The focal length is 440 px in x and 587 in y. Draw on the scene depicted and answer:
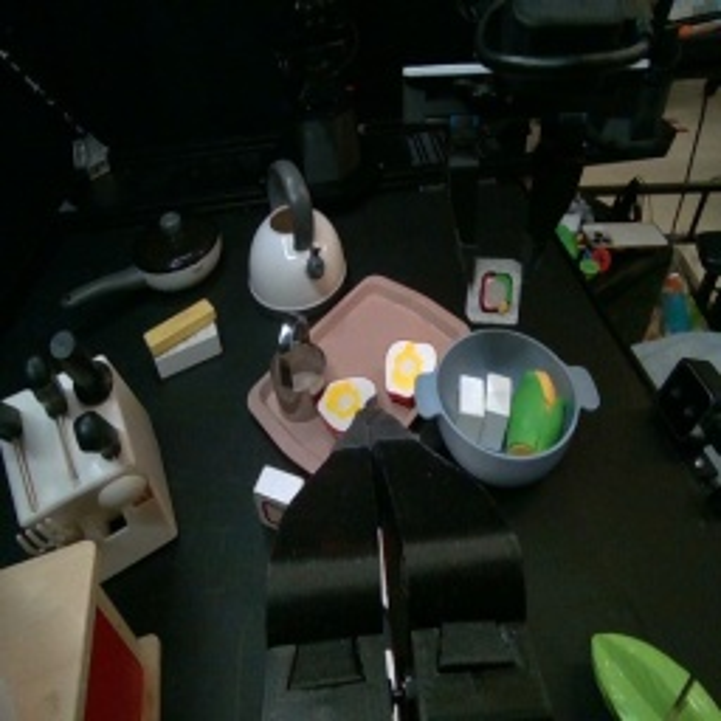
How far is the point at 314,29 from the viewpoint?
598 millimetres

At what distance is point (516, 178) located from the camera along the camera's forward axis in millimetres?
741

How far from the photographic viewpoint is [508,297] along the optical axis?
1.637ft

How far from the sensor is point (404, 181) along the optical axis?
0.724 metres
